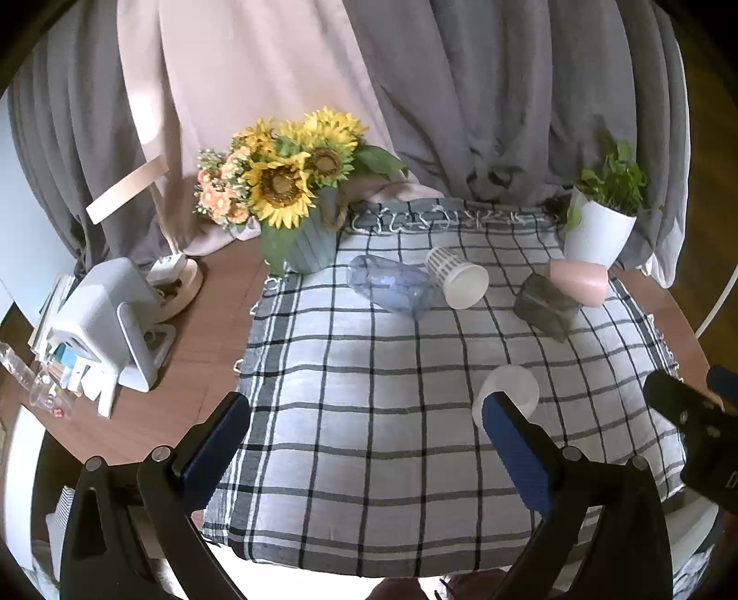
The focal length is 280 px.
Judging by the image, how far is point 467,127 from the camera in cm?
42.2

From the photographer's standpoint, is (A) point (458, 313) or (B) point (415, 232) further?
(B) point (415, 232)

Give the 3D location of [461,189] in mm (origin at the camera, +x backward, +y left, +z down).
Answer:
(-538, -203, -261)

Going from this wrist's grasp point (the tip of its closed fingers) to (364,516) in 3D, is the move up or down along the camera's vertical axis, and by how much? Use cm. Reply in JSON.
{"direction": "down", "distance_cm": 17.2}

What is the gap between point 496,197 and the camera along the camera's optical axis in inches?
21.36

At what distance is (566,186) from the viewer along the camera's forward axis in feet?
1.658

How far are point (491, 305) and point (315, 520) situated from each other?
37.6cm

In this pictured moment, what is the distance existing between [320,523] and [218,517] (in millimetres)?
125

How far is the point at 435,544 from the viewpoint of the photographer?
0.204 meters

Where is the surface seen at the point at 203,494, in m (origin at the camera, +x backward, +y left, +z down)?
(-0.064, 0.050, 0.056)

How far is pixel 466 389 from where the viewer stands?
32.2 centimetres

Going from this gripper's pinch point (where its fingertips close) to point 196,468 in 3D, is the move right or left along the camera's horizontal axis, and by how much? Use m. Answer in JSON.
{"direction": "left", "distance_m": 0.050}

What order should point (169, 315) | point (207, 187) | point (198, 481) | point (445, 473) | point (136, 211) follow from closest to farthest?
point (198, 481) → point (445, 473) → point (207, 187) → point (169, 315) → point (136, 211)

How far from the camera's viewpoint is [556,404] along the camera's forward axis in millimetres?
284

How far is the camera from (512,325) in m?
0.376

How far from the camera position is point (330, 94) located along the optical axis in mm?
388

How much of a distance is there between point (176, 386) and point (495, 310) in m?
0.511

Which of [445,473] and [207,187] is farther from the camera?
[207,187]

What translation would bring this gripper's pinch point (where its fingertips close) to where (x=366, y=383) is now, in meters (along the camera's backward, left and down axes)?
(-0.213, 0.000, 0.052)

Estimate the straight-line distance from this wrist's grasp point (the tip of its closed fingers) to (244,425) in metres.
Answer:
0.058

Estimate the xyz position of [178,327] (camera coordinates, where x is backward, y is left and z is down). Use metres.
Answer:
(-0.456, 0.359, 0.027)

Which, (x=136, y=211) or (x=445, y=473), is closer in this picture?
(x=445, y=473)

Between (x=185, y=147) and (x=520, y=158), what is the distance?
0.723 meters

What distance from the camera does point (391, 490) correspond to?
25.2cm

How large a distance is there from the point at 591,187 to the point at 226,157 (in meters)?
0.560

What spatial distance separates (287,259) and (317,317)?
134mm

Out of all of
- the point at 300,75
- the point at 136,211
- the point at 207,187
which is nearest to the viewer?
the point at 207,187
